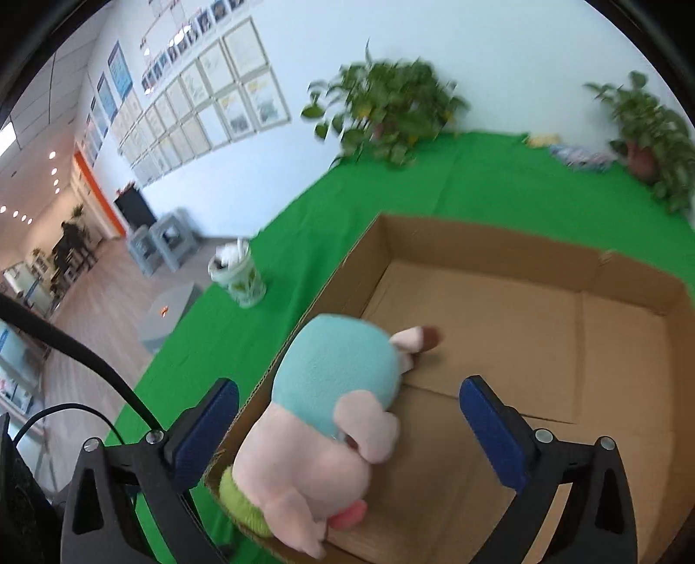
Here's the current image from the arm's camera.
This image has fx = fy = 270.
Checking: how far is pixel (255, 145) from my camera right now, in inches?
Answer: 61.6 in.
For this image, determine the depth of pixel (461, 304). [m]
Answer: 0.289 m.
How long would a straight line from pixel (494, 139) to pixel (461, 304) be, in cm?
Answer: 81.9 cm.
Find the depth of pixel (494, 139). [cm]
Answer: 72.2 cm.
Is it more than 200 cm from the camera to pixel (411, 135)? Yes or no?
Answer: No.
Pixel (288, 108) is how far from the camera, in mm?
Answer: 1249 mm.
